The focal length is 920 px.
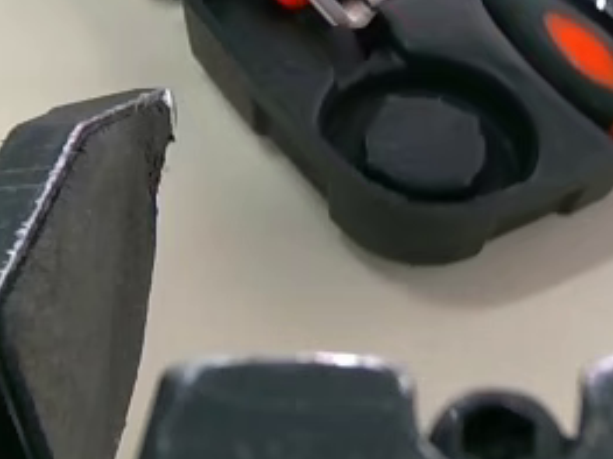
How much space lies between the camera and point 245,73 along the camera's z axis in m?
0.24

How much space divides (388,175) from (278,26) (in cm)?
5.8

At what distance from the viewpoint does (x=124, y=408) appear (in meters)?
0.09

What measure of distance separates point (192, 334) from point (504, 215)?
8.0 centimetres

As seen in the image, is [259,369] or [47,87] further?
[47,87]

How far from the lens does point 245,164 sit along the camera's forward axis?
10.23 inches

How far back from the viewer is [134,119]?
9.2 centimetres

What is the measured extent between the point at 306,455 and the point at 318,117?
0.20m

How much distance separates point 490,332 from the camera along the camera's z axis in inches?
9.12

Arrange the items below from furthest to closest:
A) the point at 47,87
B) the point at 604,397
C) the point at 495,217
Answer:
1. the point at 47,87
2. the point at 495,217
3. the point at 604,397

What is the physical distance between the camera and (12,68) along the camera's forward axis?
274 millimetres

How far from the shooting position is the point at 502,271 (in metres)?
0.24

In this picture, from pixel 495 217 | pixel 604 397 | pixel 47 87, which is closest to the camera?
pixel 604 397

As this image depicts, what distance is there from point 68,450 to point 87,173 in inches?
0.84

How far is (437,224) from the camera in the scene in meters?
0.22

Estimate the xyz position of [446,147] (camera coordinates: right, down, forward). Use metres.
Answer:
(0.038, -0.022, 0.245)

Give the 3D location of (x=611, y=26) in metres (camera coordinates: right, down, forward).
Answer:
(0.098, -0.065, 0.282)

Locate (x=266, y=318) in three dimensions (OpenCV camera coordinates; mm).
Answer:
(-9, 21, 230)

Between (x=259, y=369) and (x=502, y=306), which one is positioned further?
(x=502, y=306)

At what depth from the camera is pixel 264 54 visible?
254 millimetres

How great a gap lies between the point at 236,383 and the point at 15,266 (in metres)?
0.02
